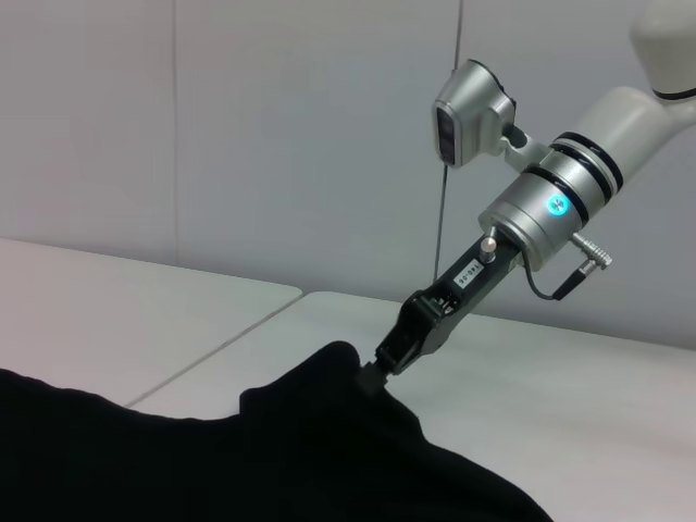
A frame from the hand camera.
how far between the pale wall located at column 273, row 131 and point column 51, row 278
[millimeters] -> 349mm
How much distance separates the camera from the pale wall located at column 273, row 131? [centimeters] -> 89.0cm
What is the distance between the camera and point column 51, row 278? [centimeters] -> 87.0cm
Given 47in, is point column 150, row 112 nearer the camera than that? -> yes
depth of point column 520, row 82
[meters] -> 0.782m
